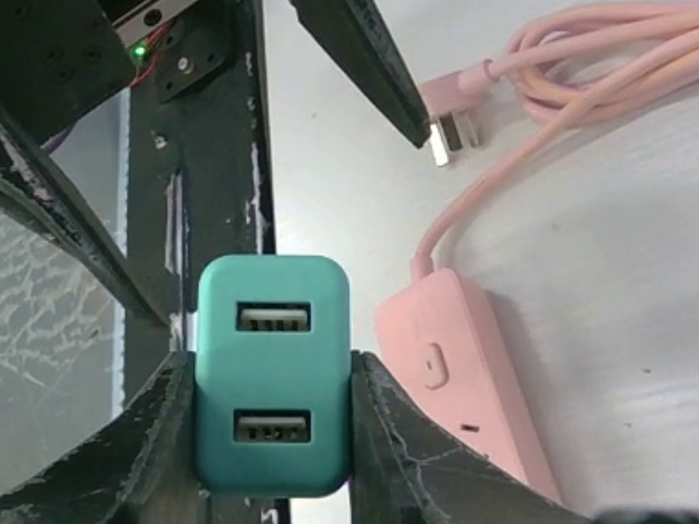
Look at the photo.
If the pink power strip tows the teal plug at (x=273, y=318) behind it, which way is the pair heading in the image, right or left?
right

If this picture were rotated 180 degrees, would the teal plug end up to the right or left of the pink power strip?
right

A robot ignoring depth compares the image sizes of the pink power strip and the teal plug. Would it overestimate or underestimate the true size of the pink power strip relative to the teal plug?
underestimate

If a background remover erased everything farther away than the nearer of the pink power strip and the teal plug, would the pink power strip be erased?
yes

